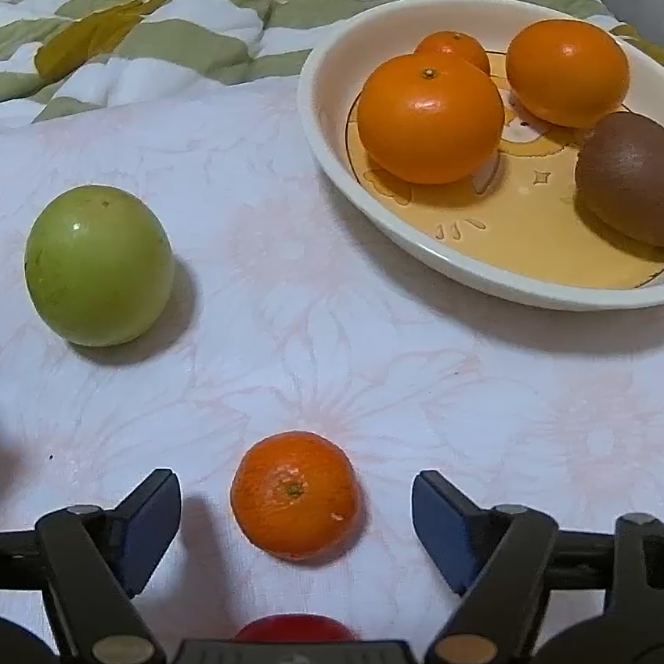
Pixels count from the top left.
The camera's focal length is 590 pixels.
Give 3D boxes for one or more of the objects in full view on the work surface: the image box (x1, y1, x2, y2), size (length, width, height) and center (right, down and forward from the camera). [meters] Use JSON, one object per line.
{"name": "green apple", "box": [24, 186, 175, 347], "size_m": [0.048, 0.040, 0.049], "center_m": [-0.076, -0.018, 0.187]}

